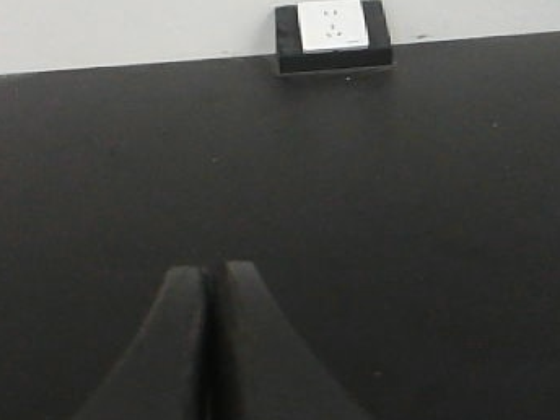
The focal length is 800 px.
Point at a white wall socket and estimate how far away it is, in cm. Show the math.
Location: (331, 23)
Endpoints: (300, 28), (365, 22)
Size in the image = √((365 - 300)² + (28 - 22)²) = 65 px
True size ≈ 8.5 cm
Depth = focal length × true size / size in the image = 800 × 8.5 / 65 = 104.6 cm
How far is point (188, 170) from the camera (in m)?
0.792
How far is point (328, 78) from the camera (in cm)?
100.8
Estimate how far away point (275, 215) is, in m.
0.690
